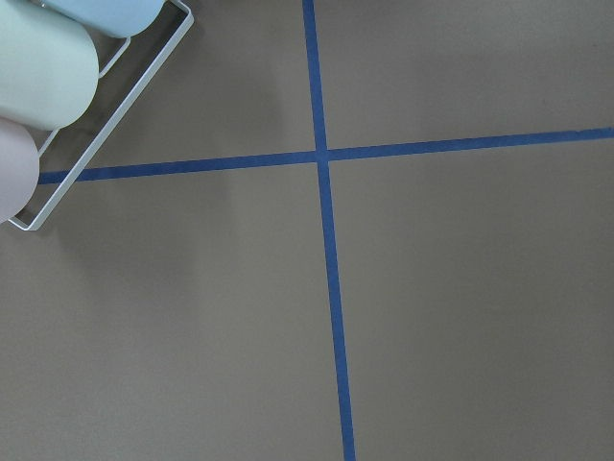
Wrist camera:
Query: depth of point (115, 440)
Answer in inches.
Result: It's roughly 14.9 inches from the lens.
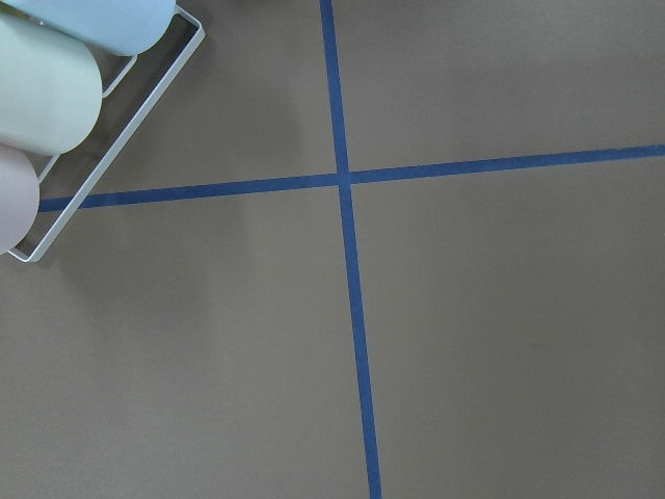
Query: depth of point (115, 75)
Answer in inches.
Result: It's roughly 14.9 inches from the lens.
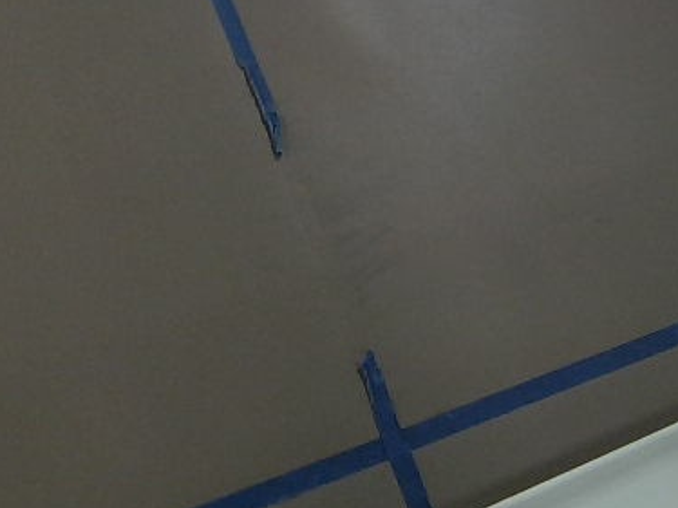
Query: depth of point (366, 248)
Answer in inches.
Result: It's roughly 13.6 inches from the lens.
